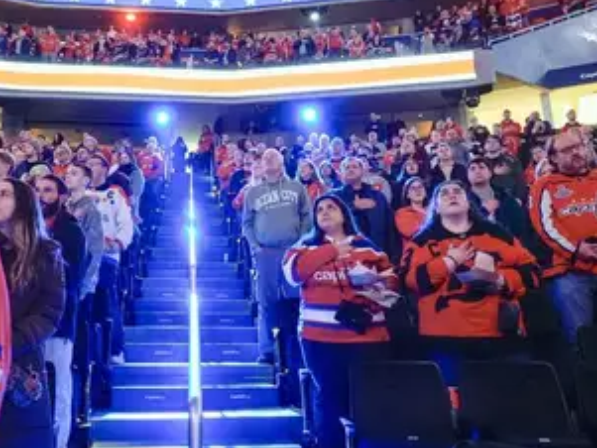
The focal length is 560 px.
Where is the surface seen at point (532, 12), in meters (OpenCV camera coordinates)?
(6.31, -5.92, 17.26)

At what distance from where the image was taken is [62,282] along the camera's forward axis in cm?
231

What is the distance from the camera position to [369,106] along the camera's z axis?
19.8 metres

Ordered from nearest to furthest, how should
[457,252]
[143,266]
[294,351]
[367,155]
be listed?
[457,252] → [294,351] → [143,266] → [367,155]

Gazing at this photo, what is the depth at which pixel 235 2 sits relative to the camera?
20195 millimetres

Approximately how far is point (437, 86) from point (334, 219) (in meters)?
14.1

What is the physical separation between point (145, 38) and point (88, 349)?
1699cm

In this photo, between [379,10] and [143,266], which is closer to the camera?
[143,266]

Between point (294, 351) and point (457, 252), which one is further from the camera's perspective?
point (294, 351)

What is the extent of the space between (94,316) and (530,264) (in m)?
2.77

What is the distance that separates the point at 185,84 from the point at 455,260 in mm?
14837

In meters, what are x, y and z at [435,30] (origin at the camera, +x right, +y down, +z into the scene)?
(4.09, -6.08, 18.76)

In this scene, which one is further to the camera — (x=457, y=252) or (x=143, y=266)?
(x=143, y=266)

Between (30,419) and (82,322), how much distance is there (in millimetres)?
1260

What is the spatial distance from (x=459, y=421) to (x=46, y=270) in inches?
80.7

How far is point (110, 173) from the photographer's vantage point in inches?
252

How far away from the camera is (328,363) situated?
3218mm

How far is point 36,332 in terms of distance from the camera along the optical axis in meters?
2.15

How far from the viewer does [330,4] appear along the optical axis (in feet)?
67.6

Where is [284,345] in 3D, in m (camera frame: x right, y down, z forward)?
(-0.13, 0.85, 4.00)

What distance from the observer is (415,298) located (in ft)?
12.2

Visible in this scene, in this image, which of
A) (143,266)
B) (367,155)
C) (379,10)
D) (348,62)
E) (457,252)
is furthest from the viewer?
(379,10)

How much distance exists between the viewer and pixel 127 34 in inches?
749
